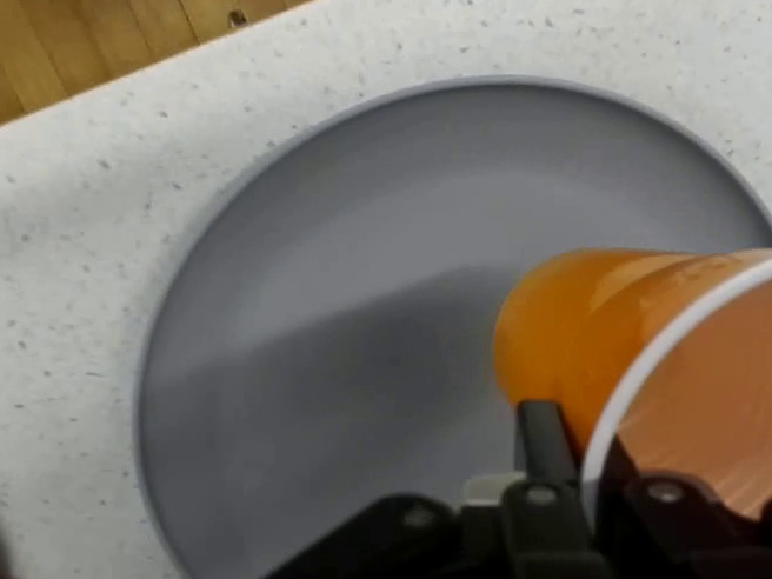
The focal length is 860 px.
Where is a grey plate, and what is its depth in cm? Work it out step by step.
Pixel: (324, 406)
Edge pixels: (153, 509), (638, 106)
Span in pixels = √((638 - 153)² + (509 - 106)²) = 631 px
True span ≈ 23.0 cm
Depth = focal length · true span / span in pixels = 860 · 23.0 / 631 = 31.3 cm
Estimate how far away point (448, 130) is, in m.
0.29
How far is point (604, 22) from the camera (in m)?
0.29
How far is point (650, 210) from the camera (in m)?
0.32
